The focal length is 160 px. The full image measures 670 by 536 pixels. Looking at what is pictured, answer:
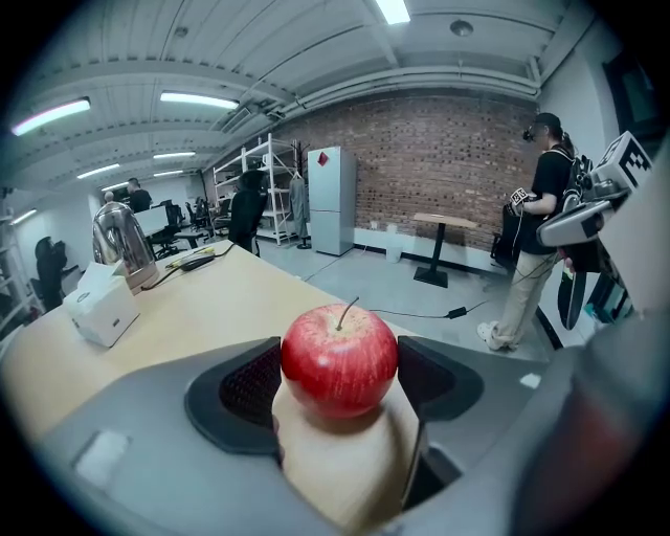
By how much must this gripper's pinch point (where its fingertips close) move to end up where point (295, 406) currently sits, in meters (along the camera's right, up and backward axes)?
(-0.042, -0.063, 0.009)

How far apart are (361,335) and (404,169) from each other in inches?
98.23

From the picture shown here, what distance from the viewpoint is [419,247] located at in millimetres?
2220

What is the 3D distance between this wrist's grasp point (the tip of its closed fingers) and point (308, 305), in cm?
12.7

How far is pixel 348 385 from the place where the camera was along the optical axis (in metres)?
0.069

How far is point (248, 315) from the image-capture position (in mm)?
199

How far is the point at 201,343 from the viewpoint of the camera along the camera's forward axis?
0.472ft

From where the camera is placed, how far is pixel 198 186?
171.19 inches

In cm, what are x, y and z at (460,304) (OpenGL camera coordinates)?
(120.9, -40.0, -131.6)

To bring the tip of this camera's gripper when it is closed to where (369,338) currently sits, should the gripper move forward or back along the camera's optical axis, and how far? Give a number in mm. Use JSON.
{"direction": "back", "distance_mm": 36}

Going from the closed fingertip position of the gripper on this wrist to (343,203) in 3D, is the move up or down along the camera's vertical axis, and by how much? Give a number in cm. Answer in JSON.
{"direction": "up", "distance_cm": 89.4}

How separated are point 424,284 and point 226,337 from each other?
6.211 feet

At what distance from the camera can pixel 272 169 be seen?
2346 millimetres

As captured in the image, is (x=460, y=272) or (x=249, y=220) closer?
(x=249, y=220)

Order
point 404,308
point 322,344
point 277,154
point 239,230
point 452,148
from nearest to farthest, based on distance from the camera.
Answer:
point 322,344, point 239,230, point 404,308, point 452,148, point 277,154

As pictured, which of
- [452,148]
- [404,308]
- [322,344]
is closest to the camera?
[322,344]

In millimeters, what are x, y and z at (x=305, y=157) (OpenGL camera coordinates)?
(-601, 1962, -2569)

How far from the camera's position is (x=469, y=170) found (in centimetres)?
151.2

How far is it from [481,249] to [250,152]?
4188 millimetres

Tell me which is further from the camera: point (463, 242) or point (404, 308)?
point (463, 242)

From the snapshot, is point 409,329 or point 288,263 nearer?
point 409,329

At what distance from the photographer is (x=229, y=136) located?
3108 millimetres

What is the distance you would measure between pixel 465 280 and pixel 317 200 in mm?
2276

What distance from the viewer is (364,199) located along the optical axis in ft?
7.856

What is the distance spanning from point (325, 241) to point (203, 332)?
7.351ft

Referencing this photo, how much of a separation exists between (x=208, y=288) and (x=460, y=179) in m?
2.571

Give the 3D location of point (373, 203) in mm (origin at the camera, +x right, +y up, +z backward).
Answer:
(552, 942, -2352)
